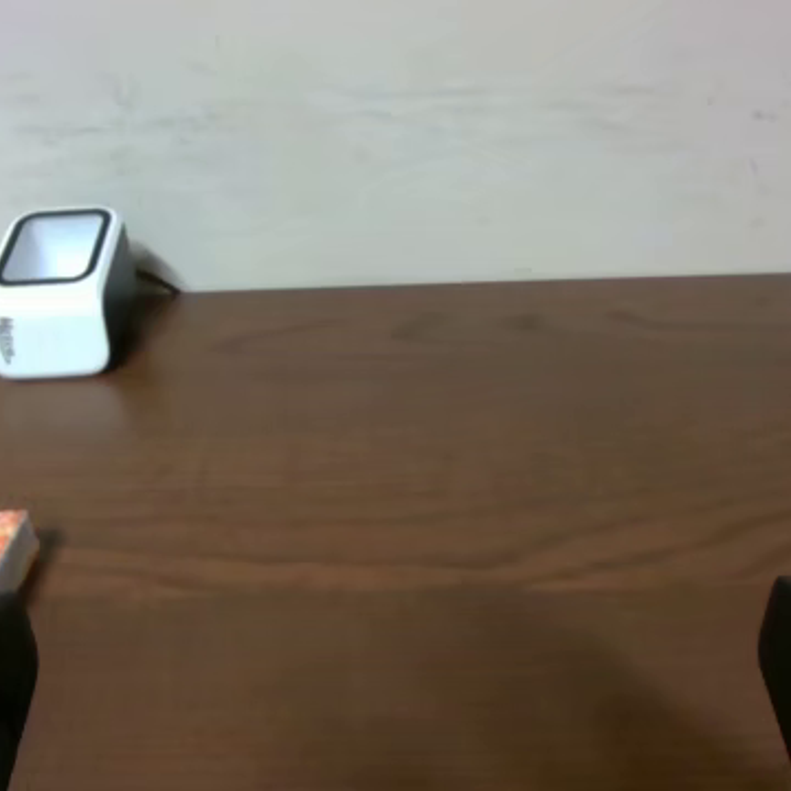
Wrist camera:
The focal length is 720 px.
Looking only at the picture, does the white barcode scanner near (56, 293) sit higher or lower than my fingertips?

Higher.

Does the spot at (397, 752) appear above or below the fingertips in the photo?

Below.

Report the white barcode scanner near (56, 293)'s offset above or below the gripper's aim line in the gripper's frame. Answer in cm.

6.5 centimetres down.

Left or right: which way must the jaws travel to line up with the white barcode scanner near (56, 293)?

Left.

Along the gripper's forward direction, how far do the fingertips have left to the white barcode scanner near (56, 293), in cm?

38.5 centimetres.

